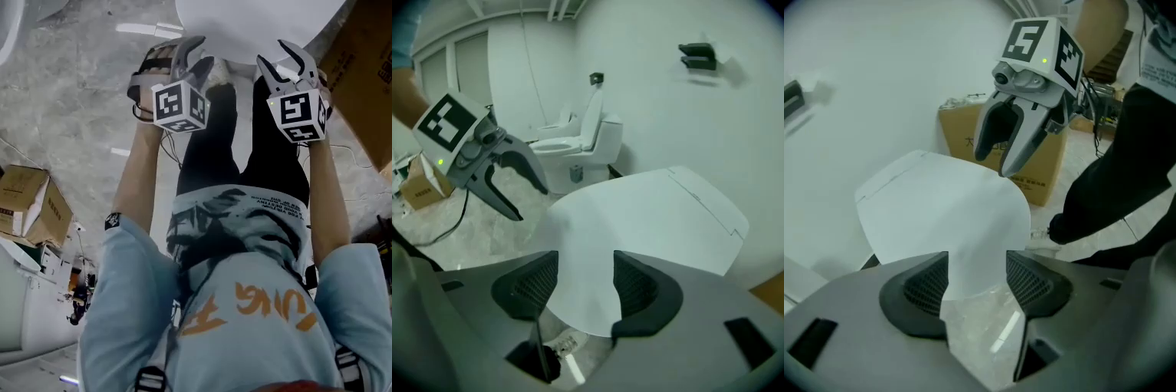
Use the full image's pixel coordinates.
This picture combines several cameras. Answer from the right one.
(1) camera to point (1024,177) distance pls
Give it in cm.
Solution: About 72.5 centimeters from the camera.
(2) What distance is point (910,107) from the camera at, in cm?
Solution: It's about 54.7 centimeters away.
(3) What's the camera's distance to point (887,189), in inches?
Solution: Around 13.7 inches.
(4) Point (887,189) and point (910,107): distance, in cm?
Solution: That's roughly 57.2 centimeters.
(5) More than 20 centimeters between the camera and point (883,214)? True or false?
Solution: true
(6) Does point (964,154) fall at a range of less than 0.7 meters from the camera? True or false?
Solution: false
